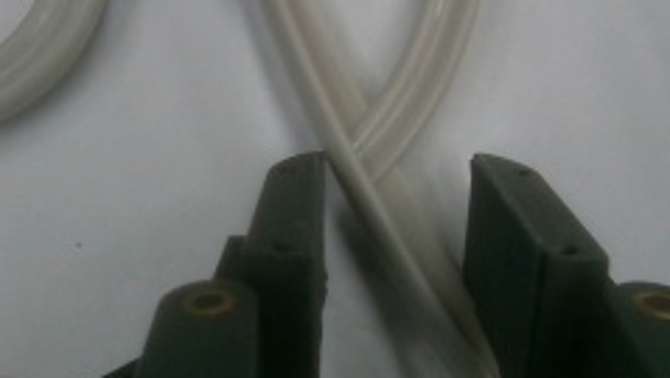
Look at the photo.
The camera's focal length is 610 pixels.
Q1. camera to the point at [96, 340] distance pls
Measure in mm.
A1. 106 mm

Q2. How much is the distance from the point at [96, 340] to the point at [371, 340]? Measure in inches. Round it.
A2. 2 in

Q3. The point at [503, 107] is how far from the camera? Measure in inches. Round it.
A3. 4 in

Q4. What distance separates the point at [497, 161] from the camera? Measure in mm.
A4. 90 mm

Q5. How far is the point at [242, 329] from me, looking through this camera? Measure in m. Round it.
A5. 0.06 m

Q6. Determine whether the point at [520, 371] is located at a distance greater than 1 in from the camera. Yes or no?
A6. yes

